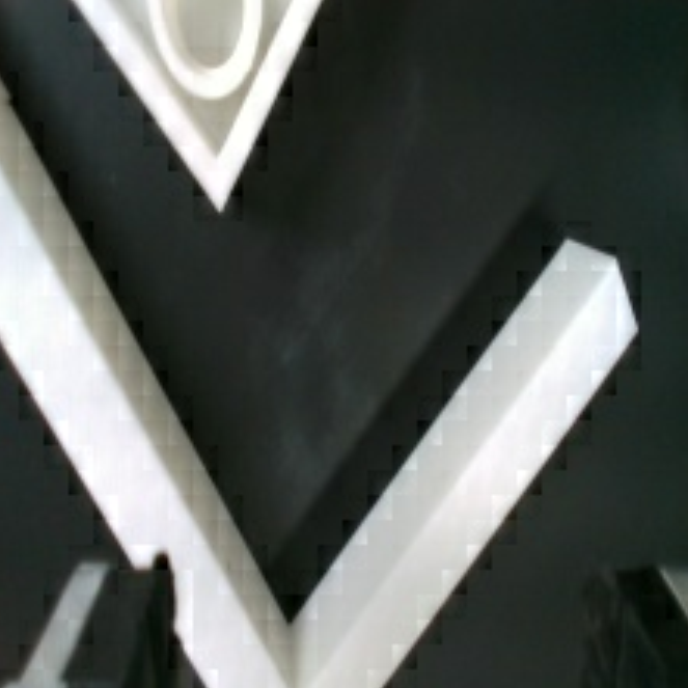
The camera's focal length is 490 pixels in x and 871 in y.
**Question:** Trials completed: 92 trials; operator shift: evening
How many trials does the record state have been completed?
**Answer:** The record states that 92 trials have been completed.

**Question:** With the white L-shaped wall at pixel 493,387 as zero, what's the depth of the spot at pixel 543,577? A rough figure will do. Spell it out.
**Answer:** Four centimetres.

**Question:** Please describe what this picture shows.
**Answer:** A close view from a gripper shows angled white bars meeting in a V shape on a dark surface, with part of another white, pointed object at the top and dark gripper fingers at the lower corners.

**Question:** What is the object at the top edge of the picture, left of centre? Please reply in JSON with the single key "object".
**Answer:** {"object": "white pointed piece with a raised rim and a ring inside"}

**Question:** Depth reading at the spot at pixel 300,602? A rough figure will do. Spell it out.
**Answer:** Twenty-one centimetres.

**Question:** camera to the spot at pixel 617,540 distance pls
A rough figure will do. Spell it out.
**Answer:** Twenty-four centimetres.

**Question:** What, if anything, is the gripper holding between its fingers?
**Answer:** Nothing

